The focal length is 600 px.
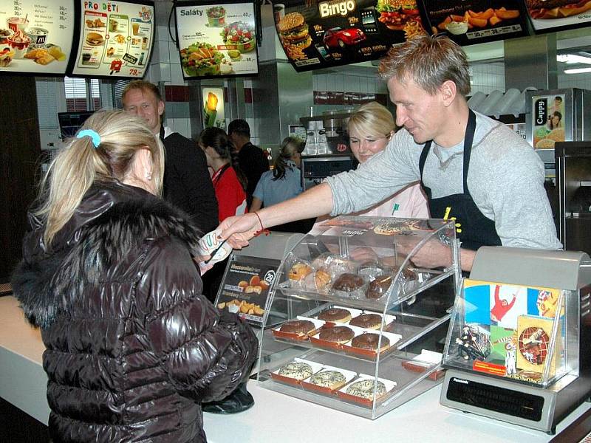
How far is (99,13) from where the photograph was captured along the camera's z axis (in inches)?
253

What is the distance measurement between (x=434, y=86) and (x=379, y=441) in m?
1.14

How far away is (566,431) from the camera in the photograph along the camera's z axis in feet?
5.19

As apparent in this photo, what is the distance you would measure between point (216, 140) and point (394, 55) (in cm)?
307

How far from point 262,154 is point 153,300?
463cm

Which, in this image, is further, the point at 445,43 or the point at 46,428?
the point at 46,428

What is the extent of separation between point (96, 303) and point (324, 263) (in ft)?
3.07

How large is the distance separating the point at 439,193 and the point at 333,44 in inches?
176

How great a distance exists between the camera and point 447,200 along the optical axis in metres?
2.21

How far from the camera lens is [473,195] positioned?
2.10 m

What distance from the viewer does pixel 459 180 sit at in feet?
7.04

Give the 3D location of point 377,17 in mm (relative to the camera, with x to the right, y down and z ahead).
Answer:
(794, -1969, 5832)

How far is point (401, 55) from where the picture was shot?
2045 mm

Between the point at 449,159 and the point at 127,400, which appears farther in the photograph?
the point at 449,159

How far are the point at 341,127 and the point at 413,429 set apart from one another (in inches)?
147

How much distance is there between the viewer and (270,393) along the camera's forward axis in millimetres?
1994

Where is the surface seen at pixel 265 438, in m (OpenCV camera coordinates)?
(-0.08, 0.60, 1.67)

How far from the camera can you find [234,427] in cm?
175

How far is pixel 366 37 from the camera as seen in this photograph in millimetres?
6043

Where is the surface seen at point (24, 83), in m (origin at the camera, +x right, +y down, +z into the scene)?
(-2.84, -1.45, 6.35)

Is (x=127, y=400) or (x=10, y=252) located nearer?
(x=127, y=400)

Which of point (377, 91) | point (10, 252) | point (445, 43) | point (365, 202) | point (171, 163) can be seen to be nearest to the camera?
point (445, 43)

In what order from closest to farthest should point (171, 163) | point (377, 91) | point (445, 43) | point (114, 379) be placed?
point (114, 379) < point (445, 43) < point (171, 163) < point (377, 91)
